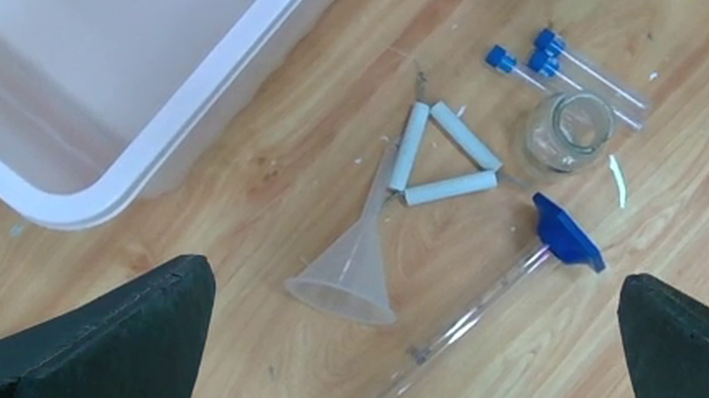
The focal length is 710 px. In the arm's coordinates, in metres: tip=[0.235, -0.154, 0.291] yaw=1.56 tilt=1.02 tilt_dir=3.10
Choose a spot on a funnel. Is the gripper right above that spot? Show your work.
Funnel: pixel (342, 285)
Spot straight below the gripper: (394, 290)
Offset right in the picture ≈ -0.027 m
Offset up in the picture ≈ 0.002 m
Picture right, in the arm's axes = (cos(yaw), sin(yaw)) = (cos(1.56), sin(1.56)) = (0.011, 1.000)
Picture up, in the arm's axes = (-sin(yaw), cos(yaw)) = (-1.000, 0.011)
Move = offset right × picture right + offset up × picture up = -0.027 × (0.011, 1.000) + 0.002 × (-1.000, 0.011) = (-0.002, -0.027) m
New position = tip + move = (0.235, -0.154) + (-0.002, -0.027) = (0.233, -0.181) m
Length of the move = √((-0.002)² + (-0.027)²) = 0.027 m
Lined up (within 0.02 m)? 0.027 ≥ 0.02, so no
